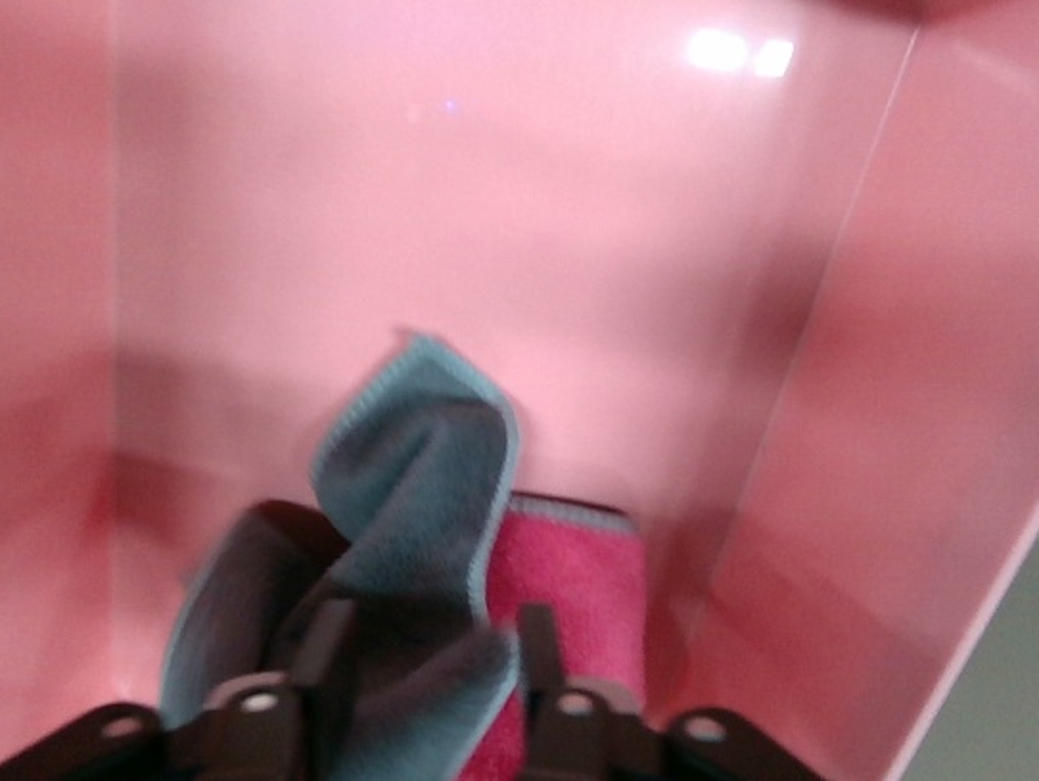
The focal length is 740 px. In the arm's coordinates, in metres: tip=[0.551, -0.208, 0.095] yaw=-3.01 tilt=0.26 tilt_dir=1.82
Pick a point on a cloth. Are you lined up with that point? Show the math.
Cloth: pixel (420, 492)
Where the gripper would land: (441, 647)
Error right in the image ≈ -0.007 m
Error up in the image ≈ 0.008 m
Image right, in the arm's axes = (cos(yaw), sin(yaw)) = (cos(-3.01), sin(-3.01)) = (-0.991, -0.131)
Image up, in the arm's axes = (-sin(yaw), cos(yaw)) = (0.131, -0.991)
Move = error right × image right + error up × image up = -0.007 × (-0.991, -0.131) + 0.008 × (0.131, -0.991) = (0.008, -0.007) m
Goal = tip + move = (0.551, -0.208) + (0.008, -0.007) = (0.559, -0.215) m
Length of the move = √(0.008² + (-0.007)²) = 0.011 m
Lined up (within 0.02 m)? 0.011 < 0.02, so yes
